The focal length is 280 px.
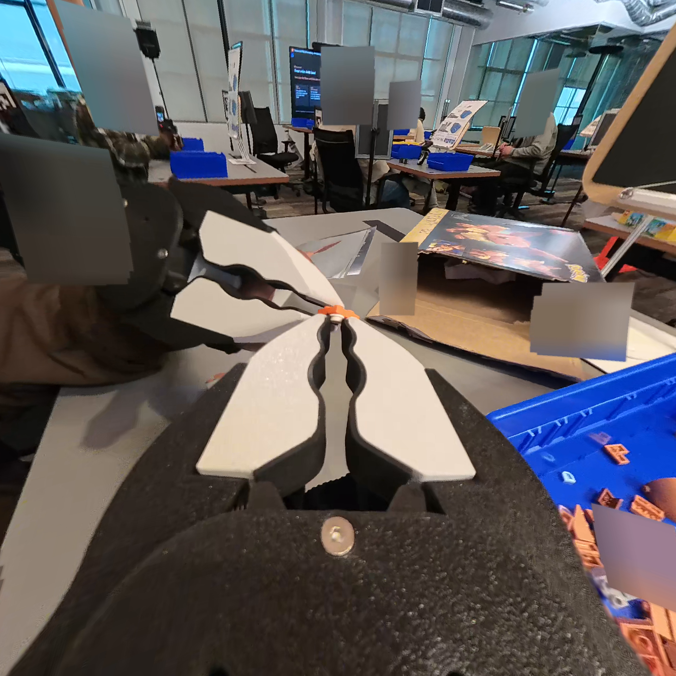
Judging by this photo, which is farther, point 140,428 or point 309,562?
point 140,428

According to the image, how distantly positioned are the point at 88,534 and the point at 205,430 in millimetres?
207

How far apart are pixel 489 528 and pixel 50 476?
0.30 meters

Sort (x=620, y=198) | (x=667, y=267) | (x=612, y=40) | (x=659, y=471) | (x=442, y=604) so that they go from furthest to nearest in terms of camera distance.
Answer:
1. (x=612, y=40)
2. (x=667, y=267)
3. (x=620, y=198)
4. (x=659, y=471)
5. (x=442, y=604)

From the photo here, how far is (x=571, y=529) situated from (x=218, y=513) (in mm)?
249

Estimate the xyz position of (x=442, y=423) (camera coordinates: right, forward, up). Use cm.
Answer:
(2.8, 7.6, -2.3)

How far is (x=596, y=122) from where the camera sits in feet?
10.37

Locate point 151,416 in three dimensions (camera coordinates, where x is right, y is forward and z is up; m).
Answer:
(-0.172, 0.262, -0.072)

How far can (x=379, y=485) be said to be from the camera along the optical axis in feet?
0.24

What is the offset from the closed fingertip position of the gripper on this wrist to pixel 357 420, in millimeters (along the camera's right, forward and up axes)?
(6, -68, -31)

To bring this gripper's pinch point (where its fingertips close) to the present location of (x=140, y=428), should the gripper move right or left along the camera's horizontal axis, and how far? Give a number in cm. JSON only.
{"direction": "left", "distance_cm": 17.5}

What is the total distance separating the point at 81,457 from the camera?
22.9 centimetres

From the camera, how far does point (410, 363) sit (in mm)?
98

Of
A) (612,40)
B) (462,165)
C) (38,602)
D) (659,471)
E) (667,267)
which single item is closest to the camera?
(38,602)

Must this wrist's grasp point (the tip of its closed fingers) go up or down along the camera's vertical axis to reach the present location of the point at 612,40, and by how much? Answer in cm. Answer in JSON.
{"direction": "up", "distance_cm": 488.1}

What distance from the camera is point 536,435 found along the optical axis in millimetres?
180

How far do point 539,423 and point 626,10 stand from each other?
755.6 centimetres

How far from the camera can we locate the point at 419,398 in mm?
84

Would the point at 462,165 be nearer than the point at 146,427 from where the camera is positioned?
No

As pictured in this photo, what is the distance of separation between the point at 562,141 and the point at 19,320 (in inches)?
174.07

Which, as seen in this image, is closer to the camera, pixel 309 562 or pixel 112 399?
pixel 309 562

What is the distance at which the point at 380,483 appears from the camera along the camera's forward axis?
0.233 feet

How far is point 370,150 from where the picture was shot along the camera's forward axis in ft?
6.08

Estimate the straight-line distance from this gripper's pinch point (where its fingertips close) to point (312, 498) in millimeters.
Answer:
146

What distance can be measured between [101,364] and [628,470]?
1.521 feet

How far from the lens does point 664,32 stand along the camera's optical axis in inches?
171.58

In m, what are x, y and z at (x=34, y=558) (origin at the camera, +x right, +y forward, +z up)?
(-0.190, 0.178, -0.138)
